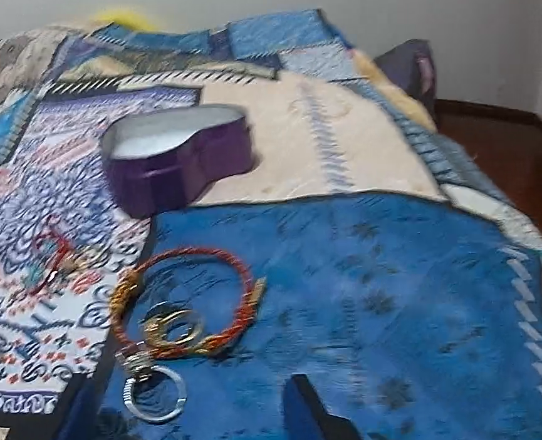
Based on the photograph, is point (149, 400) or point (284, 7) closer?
point (149, 400)

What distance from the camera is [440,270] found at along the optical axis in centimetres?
15.5

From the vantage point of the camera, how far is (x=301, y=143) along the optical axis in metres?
0.27

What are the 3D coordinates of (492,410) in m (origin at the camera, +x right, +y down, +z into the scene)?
(0.083, 0.061, 0.110)

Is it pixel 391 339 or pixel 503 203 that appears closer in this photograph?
pixel 391 339

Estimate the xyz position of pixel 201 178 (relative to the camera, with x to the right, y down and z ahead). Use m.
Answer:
(-0.040, -0.024, 0.222)

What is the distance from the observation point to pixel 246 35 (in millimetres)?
738

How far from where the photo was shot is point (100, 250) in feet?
0.62

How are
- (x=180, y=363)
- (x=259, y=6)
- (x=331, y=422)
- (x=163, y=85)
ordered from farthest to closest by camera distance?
(x=259, y=6), (x=163, y=85), (x=180, y=363), (x=331, y=422)

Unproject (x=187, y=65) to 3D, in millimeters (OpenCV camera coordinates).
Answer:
(-81, -168, 387)

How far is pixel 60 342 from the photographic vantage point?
13.3 centimetres

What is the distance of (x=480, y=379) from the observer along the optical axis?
11.9 cm

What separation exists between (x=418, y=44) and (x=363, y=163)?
52.72 inches

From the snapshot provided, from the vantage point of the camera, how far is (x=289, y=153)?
0.26 meters

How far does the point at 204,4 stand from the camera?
1303mm

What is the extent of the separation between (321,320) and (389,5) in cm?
161.1

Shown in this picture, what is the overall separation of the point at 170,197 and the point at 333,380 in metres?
0.13

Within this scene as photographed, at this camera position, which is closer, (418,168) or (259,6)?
(418,168)

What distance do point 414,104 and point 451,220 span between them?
16.43 inches

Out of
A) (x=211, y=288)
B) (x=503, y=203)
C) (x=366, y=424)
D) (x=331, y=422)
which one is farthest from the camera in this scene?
(x=503, y=203)

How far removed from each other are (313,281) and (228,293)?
0.117 feet

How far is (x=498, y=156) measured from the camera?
1496 mm

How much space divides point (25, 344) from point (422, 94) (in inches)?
57.83
